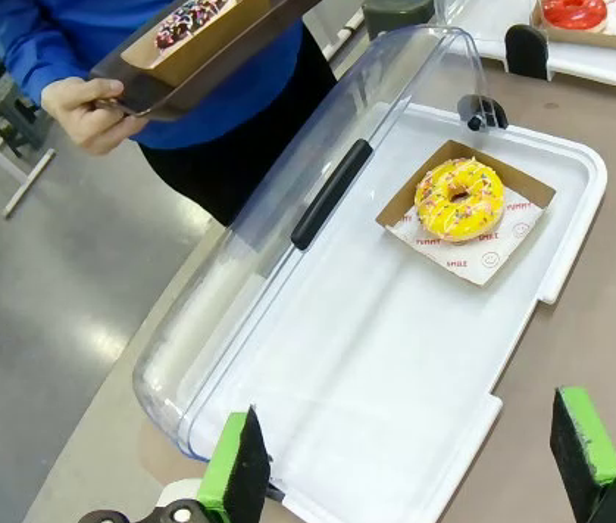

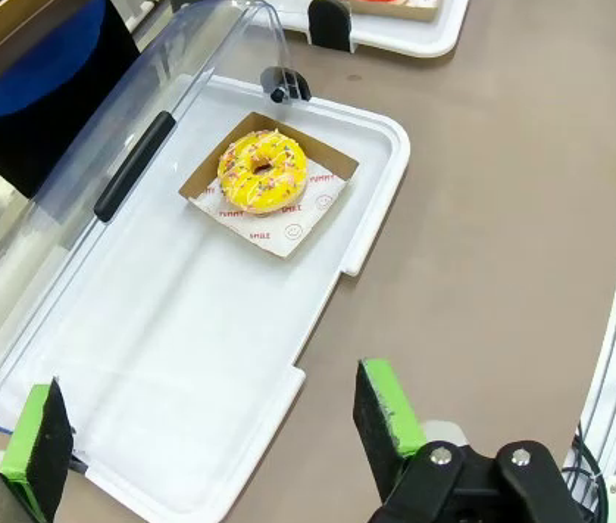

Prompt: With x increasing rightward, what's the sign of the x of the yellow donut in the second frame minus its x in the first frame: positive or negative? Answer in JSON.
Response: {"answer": "negative"}

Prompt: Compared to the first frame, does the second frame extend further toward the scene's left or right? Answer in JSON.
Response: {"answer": "right"}

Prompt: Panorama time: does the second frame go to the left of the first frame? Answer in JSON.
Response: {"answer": "no"}

